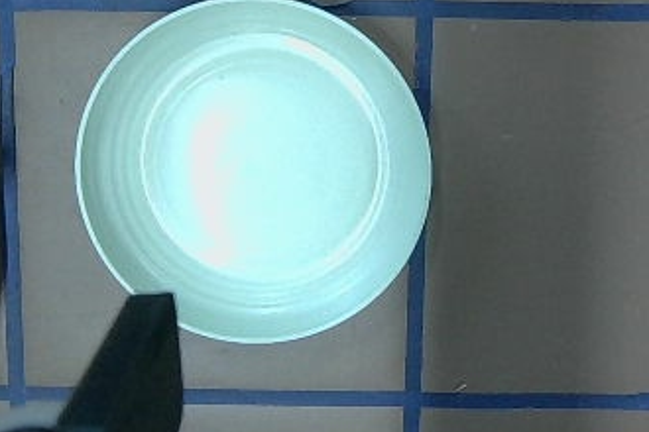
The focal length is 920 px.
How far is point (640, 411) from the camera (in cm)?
55.7
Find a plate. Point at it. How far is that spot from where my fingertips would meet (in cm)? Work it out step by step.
Where the fingertips would meet: pixel (453, 310), depth: about 15.9 cm
Plate: pixel (256, 163), depth: about 52.7 cm
Ahead = object depth - fingertip depth = 52.7 - 15.9 = 36.8 cm
Right of the fingertips: about -8.6 cm
Down from the fingertips: about 0.5 cm
Total distance = sqrt(ahead^2 + right^2 + down^2) = sqrt(36.8^2 + (-8.6)^2 + 0.5^2) = 37.8 cm
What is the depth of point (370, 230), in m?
0.53
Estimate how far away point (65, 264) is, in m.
0.54
